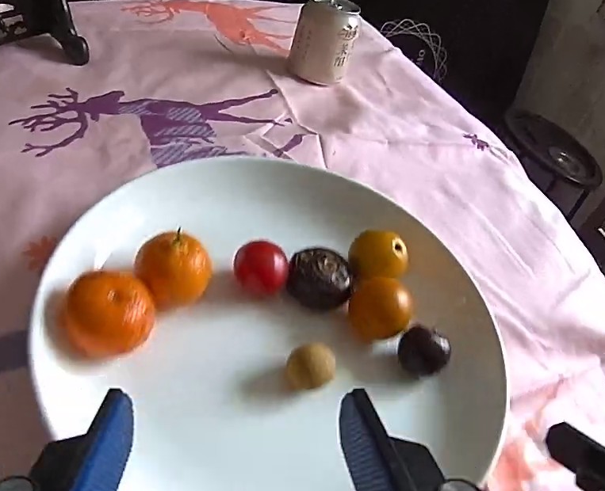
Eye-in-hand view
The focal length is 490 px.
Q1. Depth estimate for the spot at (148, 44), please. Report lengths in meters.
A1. 0.488 m.

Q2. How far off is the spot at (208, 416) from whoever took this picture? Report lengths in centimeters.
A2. 22.3 cm.

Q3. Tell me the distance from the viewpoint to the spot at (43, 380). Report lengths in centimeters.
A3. 18.4 cm.

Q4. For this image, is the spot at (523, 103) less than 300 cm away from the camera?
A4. Yes.

